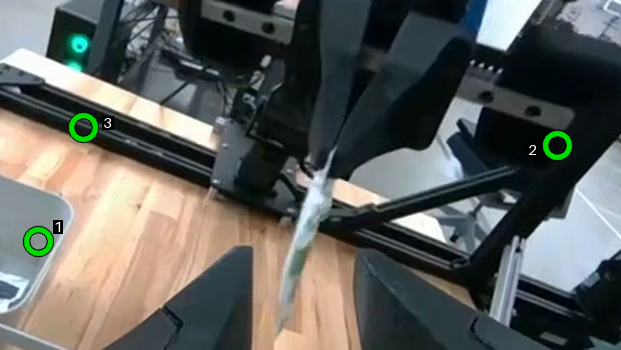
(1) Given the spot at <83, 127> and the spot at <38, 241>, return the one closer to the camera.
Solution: the spot at <38, 241>
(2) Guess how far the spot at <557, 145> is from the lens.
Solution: about 23.2 centimeters
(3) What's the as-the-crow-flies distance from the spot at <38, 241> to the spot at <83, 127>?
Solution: about 25.0 centimeters
